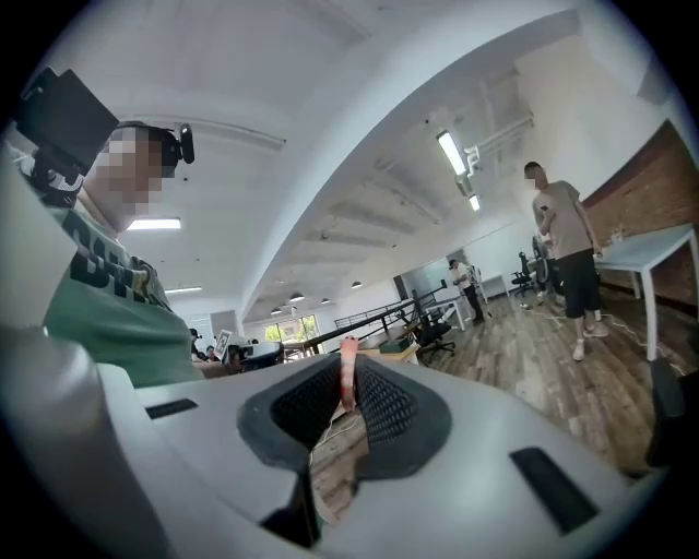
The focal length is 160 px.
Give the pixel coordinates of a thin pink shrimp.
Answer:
(347,375)

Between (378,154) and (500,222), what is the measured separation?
594.2cm

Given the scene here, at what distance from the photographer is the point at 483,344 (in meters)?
2.16

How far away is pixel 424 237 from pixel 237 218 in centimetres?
647.0

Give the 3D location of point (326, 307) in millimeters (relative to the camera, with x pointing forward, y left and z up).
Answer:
(9249, 1397, -1752)

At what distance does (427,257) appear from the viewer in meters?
6.39

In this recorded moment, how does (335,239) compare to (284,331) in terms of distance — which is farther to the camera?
(284,331)

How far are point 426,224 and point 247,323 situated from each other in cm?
932.8

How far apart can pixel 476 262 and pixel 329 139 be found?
6063mm

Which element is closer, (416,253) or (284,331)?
(416,253)

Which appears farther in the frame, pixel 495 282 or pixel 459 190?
pixel 495 282

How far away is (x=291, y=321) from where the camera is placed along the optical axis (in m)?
8.21

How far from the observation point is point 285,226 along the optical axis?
175.5 cm

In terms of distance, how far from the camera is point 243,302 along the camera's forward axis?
474.6cm

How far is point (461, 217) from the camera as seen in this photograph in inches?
207.48

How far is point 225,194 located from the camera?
2.38 metres

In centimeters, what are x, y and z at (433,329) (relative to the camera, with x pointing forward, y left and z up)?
(253.3, -138.8, -88.3)

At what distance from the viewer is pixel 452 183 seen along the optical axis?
3601mm
